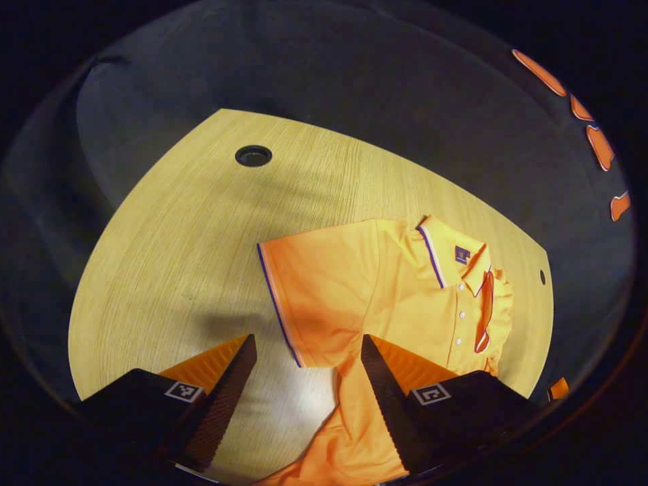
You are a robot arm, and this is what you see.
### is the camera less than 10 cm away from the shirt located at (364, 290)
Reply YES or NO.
NO

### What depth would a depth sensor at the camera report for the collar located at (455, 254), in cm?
Looks like 28.5 cm.

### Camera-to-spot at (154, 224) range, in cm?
Maybe 19.5 cm.

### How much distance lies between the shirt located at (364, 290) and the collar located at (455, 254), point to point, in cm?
17.0 cm

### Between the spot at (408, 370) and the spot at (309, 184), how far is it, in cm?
25.2 cm

